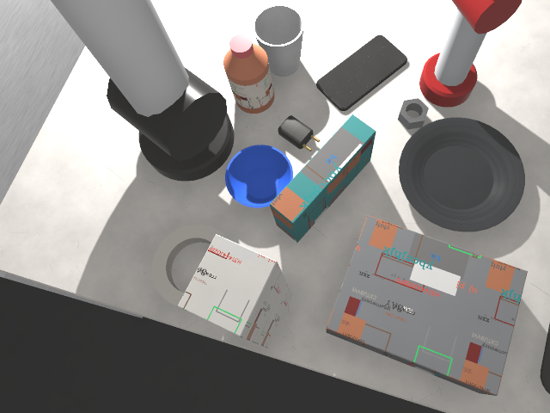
Q1. How far from the box at pixel (x=323, y=178) is the phone at pixel (x=361, y=72)? [inches] Round it. Format: JSON
A1. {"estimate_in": 9}

Q2. How much farther off is the phone at pixel (x=361, y=72) than the box at pixel (x=323, y=178)? [inches] Round it. Format: JSON
A2. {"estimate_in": 6}

Q3. Is the spot at (x=493, y=298) farther from the camera than the spot at (x=522, y=219)? Format: JSON
A3. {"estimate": false}

Q4. Where along the depth axis is the spot at (x=452, y=284), counting from the camera? [inches] Round it. Format: JSON
A4. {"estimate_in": 22}

Q5. is the spot at (x=372, y=237) nearer to camera compared to the spot at (x=188, y=180)
Format: JSON
A5. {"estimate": true}

Q6. which is nearer, the spot at (x=262, y=172) or the spot at (x=214, y=385)
Format: JSON
A6. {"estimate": "spot at (x=262, y=172)"}

Q7. The spot at (x=188, y=180) and the spot at (x=214, y=385): distance? [inches] Round it. Format: JSON
A7. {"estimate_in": 38}

Q8. Give an estimate of the distance between the spot at (x=262, y=172) and the spot at (x=452, y=284). [inches] Round it. Format: JSON
A8. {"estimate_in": 12}

